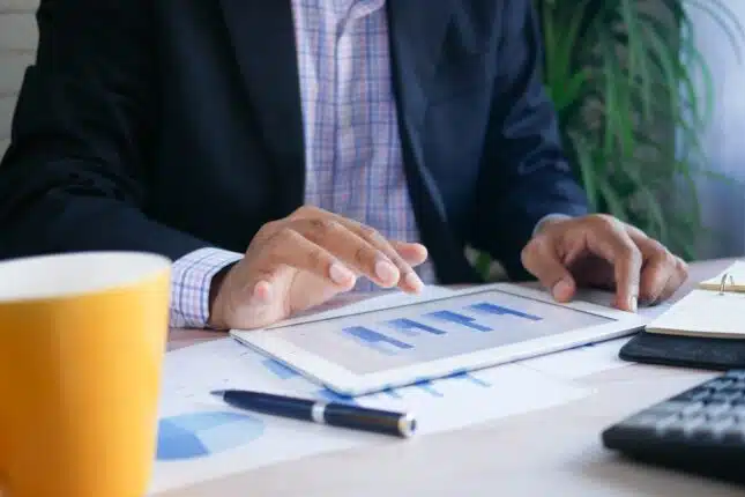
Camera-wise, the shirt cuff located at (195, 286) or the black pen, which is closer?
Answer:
The black pen.
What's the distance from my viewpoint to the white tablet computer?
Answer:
About 0.975 m.
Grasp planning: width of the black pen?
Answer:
About 0.012 m.
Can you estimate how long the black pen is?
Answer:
About 0.119 m.
